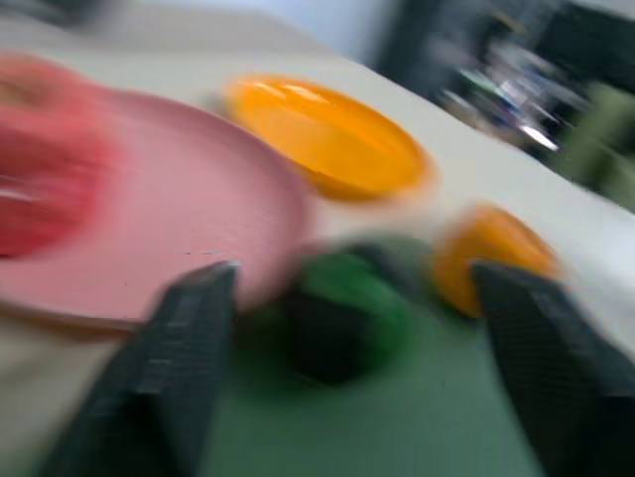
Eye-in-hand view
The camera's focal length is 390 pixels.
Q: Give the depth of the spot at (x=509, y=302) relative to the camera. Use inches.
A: 3.3 inches from the camera.
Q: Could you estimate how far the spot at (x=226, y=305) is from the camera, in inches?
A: 3.7 inches from the camera.
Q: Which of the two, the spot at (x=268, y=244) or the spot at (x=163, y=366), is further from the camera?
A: the spot at (x=268, y=244)
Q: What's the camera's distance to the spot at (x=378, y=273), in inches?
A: About 6.4 inches from the camera.
